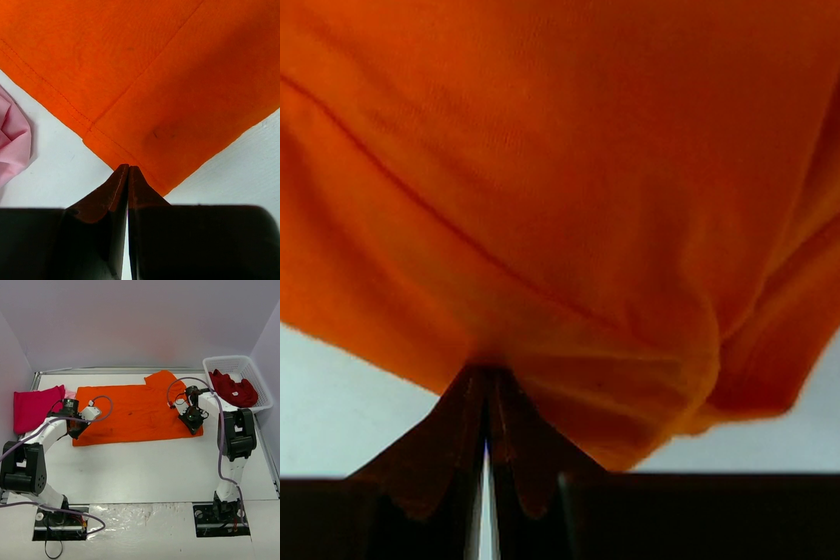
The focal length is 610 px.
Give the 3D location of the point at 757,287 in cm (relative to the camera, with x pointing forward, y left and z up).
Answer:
(13.1, -4.0, -0.2)

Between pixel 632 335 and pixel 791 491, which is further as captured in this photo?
pixel 632 335

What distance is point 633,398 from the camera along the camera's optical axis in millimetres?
150

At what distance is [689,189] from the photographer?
0.394 feet

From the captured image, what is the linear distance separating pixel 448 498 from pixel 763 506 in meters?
0.043

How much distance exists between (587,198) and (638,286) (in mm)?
23

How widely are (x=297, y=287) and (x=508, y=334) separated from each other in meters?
0.048

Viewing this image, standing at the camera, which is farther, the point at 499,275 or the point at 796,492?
the point at 499,275

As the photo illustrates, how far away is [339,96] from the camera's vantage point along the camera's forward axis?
4.29 inches

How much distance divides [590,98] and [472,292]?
4.6cm

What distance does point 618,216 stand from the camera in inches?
4.79

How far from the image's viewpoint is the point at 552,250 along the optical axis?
0.407 ft

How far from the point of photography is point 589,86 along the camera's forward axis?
110 mm

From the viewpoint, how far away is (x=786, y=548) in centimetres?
3.2

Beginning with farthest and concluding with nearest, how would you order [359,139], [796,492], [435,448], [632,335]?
1. [632,335]
2. [359,139]
3. [435,448]
4. [796,492]

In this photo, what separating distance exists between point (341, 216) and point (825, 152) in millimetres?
94

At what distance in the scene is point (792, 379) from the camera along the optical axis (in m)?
0.153

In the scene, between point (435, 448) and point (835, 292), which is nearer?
point (435, 448)

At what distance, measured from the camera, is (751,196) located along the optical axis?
12.2 centimetres

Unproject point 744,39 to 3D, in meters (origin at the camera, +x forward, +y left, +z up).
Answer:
(0.106, -0.031, 0.040)

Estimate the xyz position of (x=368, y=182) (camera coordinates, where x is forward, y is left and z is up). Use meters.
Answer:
(0.118, 0.038, 0.019)

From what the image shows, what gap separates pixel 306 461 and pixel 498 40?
14.3 cm

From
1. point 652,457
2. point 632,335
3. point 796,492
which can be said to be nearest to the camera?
point 796,492
